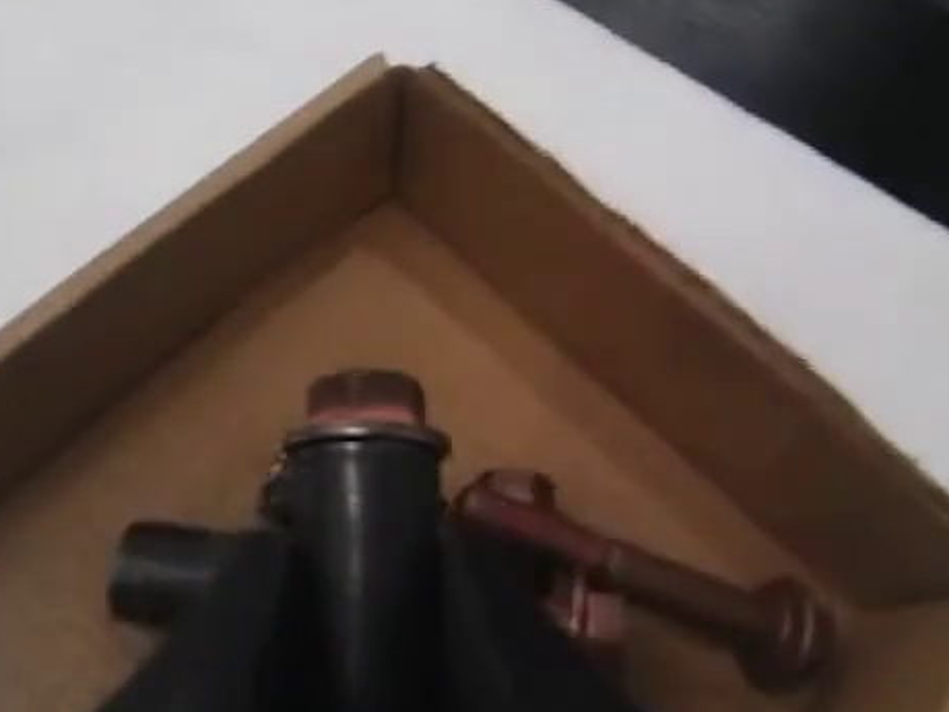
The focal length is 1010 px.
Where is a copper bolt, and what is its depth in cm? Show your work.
Location: (774, 626)
Edge pixels: (494, 470), (827, 661)
Size in the image = √((827 - 494)² + (661 - 470)²) = 384 px
True size ≈ 7.2 cm
Depth = focal length × true size / size in the image = 1010 × 7.2 / 384 = 18.9 cm
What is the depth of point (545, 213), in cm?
21.3
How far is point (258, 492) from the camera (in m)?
0.21
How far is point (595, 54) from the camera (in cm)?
27.6
